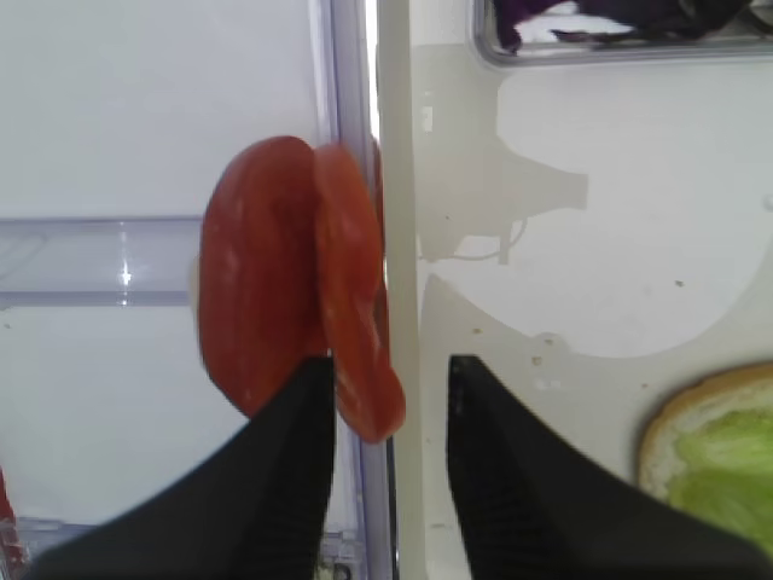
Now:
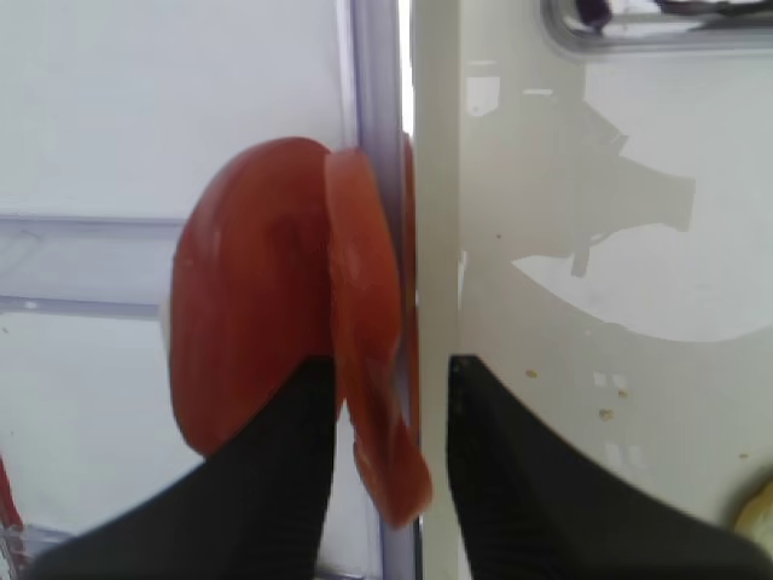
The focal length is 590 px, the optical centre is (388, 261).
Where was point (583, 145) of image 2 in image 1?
[508, 143]
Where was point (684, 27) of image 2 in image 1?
[576, 49]
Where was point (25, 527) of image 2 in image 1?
[18, 519]
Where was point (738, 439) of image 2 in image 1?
[640, 372]
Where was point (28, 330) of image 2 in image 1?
[30, 324]
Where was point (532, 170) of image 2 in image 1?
[470, 164]
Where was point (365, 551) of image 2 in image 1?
[342, 505]
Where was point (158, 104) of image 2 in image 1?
[160, 118]
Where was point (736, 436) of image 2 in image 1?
[638, 370]
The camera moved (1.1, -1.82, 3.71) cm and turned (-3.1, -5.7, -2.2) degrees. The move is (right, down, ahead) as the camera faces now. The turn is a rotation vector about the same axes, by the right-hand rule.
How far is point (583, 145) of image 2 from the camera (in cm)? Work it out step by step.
Match in image 1: (508, 143)
Lens distortion: small
Without the rotation = (508, 143) rotated by (3.1, 5.7, 2.2) degrees = (578, 112)
Parallax in y = 112 - 145 = -33 px
Pixels from centre = 112 - 261 = -149 px
Depth = (focal length * move down - pixels from centre * move ahead) / parallax = (590 * (-1.82) - (-149) * 3.71) / (-33) = (-1073.8 - (-552.79)) / (-33) = -521.01 / (-33) = 15.8 cm
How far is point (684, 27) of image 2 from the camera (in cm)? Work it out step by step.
Match in image 1: (576, 49)
Lens distortion: small
Without the rotation = (576, 49) rotated by (3.1, 5.7, 2.2) degrees = (657, 12)
Parallax in x = 657 - 684 = -27 px
Pixels from centre = 657 - 388 = 269 px
Depth = (focal length * move right - pixels from centre * move ahead) / parallax = (590 * 1.1 - 269 * 3.71) / (-27) = (649 - 997.99) / (-27) = -348.99 / (-27) = 12.9 cm
